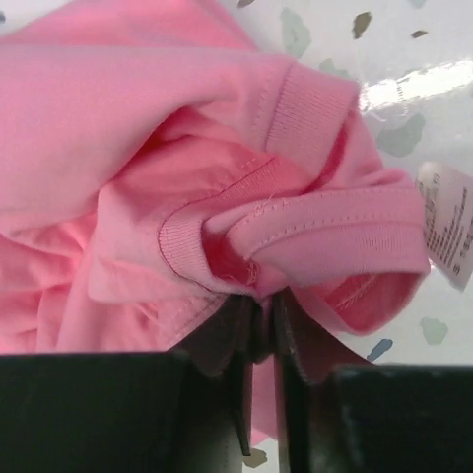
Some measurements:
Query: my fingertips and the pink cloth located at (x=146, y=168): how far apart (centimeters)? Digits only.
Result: 6.4
